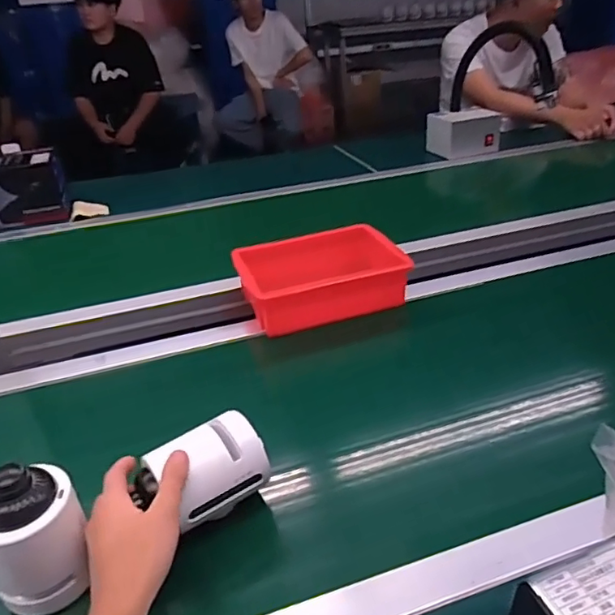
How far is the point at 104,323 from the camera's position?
34.50 inches

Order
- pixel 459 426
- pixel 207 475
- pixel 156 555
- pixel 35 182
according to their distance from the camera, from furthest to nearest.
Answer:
1. pixel 35 182
2. pixel 459 426
3. pixel 207 475
4. pixel 156 555

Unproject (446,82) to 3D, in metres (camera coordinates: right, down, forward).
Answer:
(0.470, -0.761, 1.806)

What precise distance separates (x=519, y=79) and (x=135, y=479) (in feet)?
5.859

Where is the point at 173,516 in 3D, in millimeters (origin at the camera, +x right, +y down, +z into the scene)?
(-105, 164, 418)

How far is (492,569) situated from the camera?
452 millimetres

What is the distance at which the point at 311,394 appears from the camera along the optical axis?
42.67 inches

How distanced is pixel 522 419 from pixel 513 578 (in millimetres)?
219

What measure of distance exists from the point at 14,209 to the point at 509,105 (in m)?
1.356

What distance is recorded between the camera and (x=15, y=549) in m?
0.406

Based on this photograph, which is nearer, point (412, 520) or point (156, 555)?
point (156, 555)

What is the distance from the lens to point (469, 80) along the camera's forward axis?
64.68 inches

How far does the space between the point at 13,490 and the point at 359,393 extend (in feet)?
2.502

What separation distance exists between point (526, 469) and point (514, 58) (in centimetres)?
156.7

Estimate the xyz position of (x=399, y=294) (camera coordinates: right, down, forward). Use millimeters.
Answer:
(137, -19, 796)

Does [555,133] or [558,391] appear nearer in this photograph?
[558,391]

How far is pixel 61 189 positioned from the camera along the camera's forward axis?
122.6cm

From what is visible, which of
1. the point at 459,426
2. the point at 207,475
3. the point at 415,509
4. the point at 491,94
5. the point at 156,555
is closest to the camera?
the point at 156,555

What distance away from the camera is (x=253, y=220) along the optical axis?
1.709 metres

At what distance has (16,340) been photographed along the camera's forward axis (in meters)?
0.832

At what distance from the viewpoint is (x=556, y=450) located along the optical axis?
581mm

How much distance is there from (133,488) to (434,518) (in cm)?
42.4

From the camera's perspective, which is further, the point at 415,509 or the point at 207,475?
the point at 415,509
